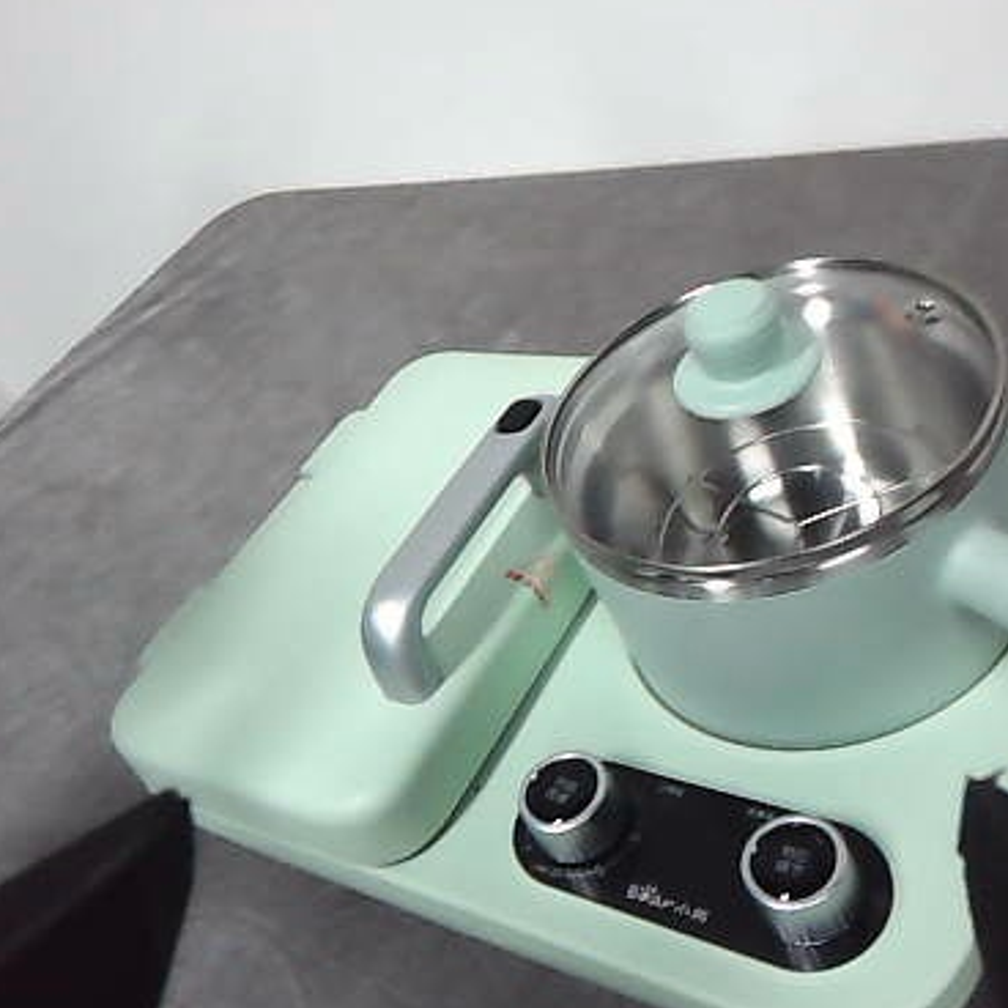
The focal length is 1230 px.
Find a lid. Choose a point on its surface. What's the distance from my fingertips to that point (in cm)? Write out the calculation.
Where the fingertips would meet: pixel (585, 827), depth ~ 12.3 cm
Lid: pixel (762, 436), depth ~ 39.6 cm
Forward = object depth - fingertip depth = 39.6 - 12.3 = 27.3 cm
Right of the fingertips ~ 5.9 cm
Down from the fingertips ~ -6.0 cm
Distance = sqrt(forward**2 + right**2 + down**2) = sqrt(27.3**2 + 5.9**2 + (-6.0)**2) = 28.6 cm
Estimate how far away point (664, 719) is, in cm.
44.9
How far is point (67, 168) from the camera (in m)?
1.235
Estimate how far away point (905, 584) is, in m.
0.369
